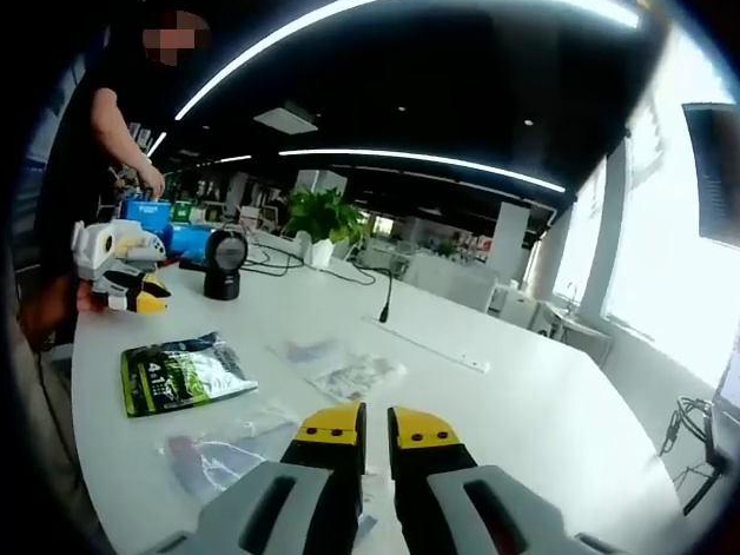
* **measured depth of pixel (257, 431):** 17.9 cm
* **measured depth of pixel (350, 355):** 38.0 cm
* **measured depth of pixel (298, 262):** 97.8 cm
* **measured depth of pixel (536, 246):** 457.1 cm
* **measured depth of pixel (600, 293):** 140.5 cm
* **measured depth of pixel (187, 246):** 61.8 cm
